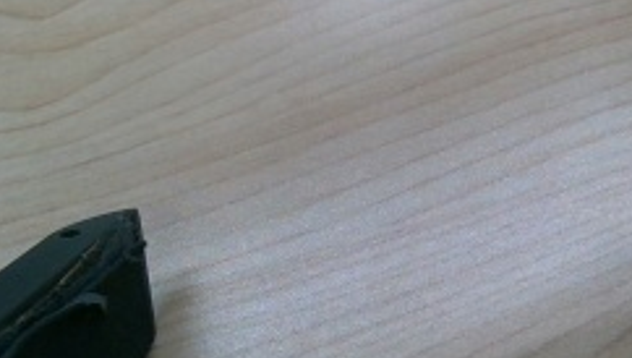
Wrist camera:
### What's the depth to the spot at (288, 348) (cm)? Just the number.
9.4

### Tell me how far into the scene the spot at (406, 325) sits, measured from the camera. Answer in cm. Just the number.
9.4

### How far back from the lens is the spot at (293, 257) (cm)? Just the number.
10.2

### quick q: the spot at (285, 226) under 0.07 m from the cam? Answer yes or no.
No.

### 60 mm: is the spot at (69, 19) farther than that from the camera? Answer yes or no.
Yes.

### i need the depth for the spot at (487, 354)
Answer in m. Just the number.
0.090

